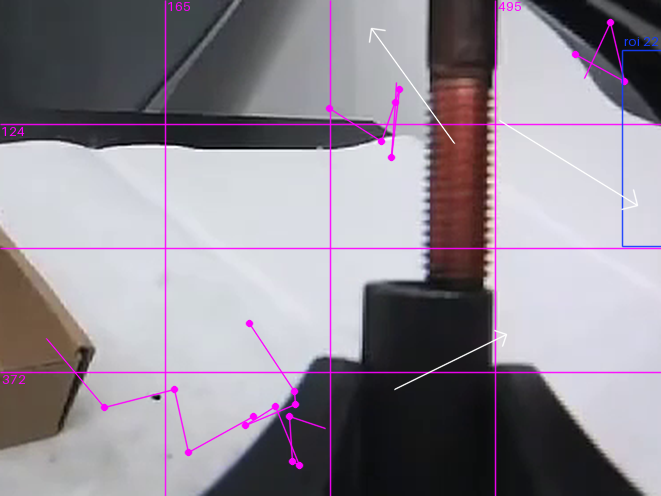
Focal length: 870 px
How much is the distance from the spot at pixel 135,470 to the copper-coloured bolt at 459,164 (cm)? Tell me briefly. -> I get 27.8 centimetres.
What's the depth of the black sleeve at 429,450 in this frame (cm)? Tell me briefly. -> It's 10.7 centimetres away.
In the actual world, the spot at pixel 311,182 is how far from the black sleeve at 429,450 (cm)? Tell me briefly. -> They're about 58.8 centimetres apart.
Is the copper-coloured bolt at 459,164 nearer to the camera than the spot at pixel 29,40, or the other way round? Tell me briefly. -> the copper-coloured bolt at 459,164
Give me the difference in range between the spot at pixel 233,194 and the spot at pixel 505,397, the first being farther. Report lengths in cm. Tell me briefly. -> The spot at pixel 233,194 is farther by 51.2 centimetres.
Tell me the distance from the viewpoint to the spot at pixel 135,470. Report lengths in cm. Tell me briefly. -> Around 35.3 centimetres.
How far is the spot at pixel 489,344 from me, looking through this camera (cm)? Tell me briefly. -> That's 11.1 centimetres.
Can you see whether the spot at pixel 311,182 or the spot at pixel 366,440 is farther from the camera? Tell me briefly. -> The spot at pixel 311,182 is further.
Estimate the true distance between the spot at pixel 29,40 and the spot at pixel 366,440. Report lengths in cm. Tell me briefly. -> It comes to 102.7 centimetres.
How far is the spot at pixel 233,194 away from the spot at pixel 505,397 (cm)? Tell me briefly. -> My estimate is 52.3 centimetres.
